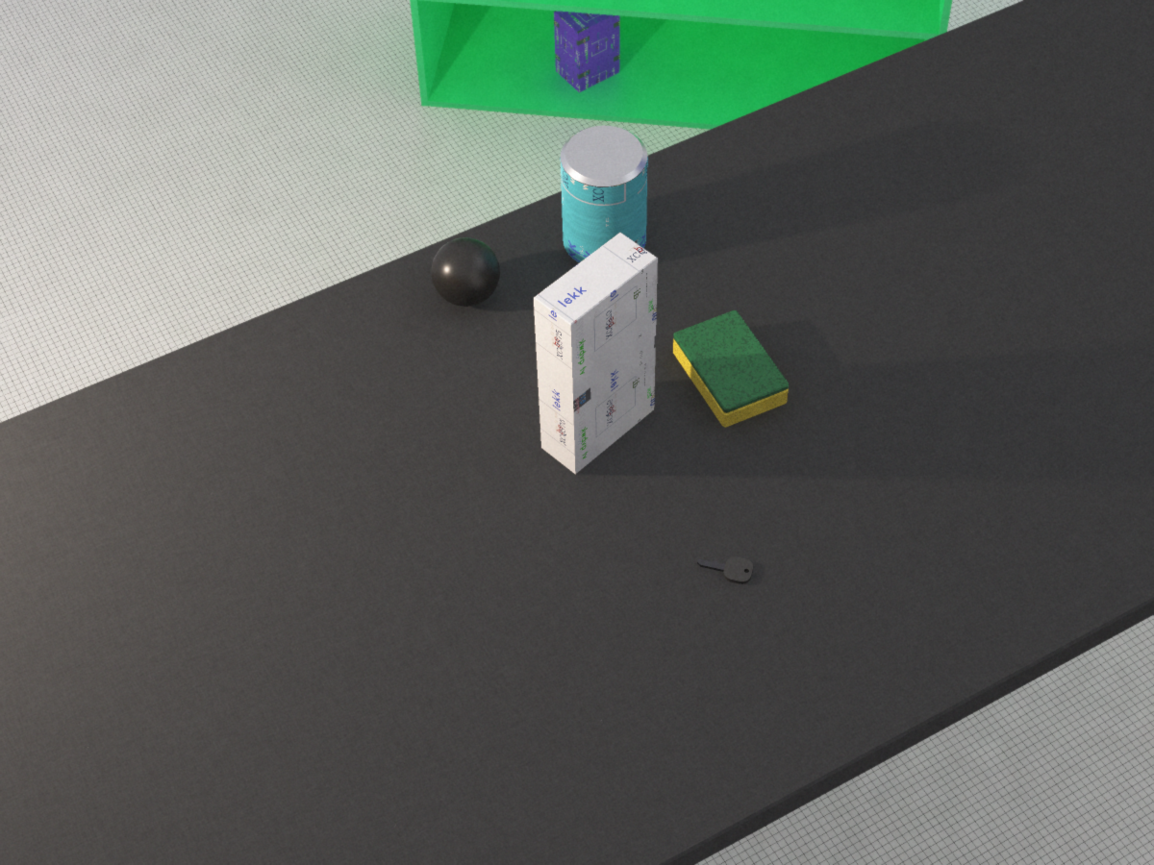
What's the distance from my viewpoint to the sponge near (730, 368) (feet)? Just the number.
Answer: 5.1
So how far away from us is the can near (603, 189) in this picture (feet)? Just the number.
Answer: 5.2
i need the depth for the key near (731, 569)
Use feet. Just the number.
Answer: 4.8
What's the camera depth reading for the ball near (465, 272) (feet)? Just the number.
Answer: 5.2
